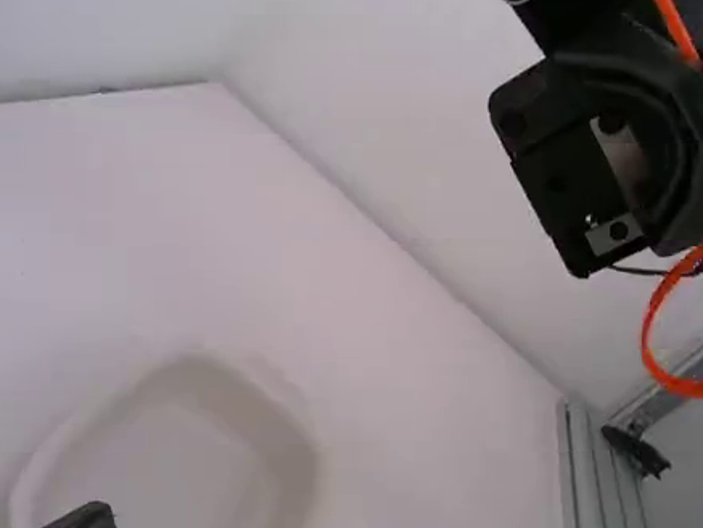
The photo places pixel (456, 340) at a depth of 0.818 m.
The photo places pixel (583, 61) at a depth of 0.153 m.
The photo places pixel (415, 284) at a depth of 0.871 m.
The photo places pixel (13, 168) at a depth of 0.517 m.
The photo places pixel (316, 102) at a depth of 0.908 m.
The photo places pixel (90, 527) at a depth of 0.088 m.
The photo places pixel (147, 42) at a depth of 0.723 m.
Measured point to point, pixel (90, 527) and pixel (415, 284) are 0.793 m apart.
